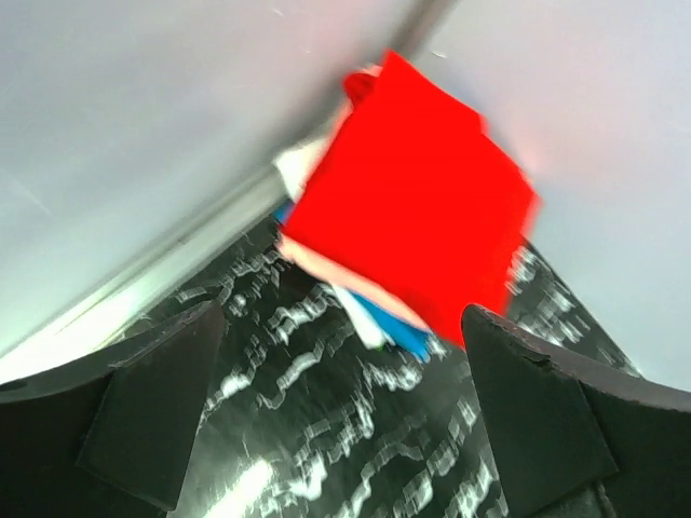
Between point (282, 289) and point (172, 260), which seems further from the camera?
point (282, 289)

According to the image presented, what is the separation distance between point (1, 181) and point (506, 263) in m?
0.42

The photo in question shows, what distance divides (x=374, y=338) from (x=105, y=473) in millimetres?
389

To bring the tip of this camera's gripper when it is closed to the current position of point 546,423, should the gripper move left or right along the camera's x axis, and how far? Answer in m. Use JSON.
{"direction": "right", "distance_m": 0.045}

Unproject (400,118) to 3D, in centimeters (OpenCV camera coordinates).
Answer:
(5.1, -13.9, 40.2)

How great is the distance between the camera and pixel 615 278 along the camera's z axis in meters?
0.52

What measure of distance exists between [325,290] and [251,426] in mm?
159

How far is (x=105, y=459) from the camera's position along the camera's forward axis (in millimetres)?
79

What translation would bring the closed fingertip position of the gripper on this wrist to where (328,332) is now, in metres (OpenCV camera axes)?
(-0.018, 0.057, 0.312)

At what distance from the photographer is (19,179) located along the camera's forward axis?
0.20m

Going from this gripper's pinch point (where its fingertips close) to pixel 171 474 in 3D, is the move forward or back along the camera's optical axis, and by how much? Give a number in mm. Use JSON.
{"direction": "back", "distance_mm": 40}

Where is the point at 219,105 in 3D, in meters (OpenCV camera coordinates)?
(-0.085, -0.105, 0.280)

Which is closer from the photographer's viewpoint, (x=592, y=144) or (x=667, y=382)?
(x=592, y=144)

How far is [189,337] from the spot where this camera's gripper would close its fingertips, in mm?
52

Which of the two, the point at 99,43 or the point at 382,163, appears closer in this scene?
the point at 99,43

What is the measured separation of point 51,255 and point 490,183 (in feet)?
1.29

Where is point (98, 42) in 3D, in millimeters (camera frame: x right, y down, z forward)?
(-101, -90, 169)

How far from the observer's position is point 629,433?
6.4 centimetres

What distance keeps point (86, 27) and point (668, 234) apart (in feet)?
1.68

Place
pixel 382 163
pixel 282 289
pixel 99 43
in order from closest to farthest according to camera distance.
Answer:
pixel 99 43
pixel 382 163
pixel 282 289

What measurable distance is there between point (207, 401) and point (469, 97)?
436 mm

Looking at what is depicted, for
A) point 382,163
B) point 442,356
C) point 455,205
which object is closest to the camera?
point 382,163

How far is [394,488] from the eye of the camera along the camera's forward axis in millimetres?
448

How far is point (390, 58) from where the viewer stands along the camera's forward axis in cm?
39.6

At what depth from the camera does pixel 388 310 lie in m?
0.42

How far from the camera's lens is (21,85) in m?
0.16

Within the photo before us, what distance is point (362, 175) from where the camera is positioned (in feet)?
1.29
